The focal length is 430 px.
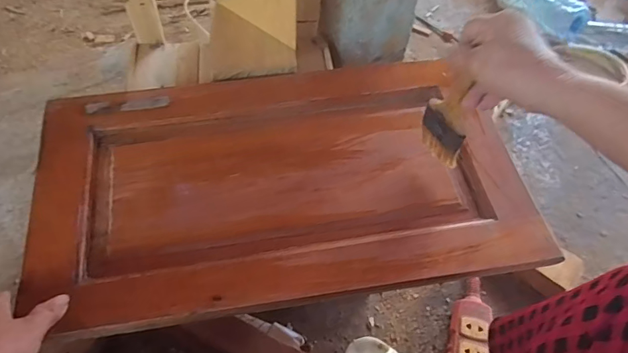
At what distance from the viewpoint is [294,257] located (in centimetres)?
47.6

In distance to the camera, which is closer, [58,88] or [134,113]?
[134,113]

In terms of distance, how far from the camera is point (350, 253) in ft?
1.595

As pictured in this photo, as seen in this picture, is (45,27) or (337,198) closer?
(337,198)

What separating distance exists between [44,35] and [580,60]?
1.442m

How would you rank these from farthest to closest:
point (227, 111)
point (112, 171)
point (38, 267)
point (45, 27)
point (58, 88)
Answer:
point (45, 27) → point (58, 88) → point (227, 111) → point (112, 171) → point (38, 267)

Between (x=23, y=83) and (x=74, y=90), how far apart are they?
0.135m

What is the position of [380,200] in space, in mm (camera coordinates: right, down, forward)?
(81, 29, 530)

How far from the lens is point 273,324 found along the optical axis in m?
0.655

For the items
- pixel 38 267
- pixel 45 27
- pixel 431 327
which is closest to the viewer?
pixel 38 267

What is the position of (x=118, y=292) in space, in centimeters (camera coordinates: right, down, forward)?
(-20.9, 12.4, 44.5)

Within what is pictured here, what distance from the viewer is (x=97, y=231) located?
0.488m

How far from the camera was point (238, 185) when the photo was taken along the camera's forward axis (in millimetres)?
540

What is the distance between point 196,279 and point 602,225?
2.558ft

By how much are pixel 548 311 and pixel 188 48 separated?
24.84 inches

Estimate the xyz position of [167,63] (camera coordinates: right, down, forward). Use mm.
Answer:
(-238, -183, 686)

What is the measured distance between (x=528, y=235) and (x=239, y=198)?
0.346 meters

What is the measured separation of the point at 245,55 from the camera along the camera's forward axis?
637mm

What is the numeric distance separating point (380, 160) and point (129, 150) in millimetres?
330

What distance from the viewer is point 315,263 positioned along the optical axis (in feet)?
1.549

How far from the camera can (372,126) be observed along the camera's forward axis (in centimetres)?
60.1

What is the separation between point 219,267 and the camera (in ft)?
1.528
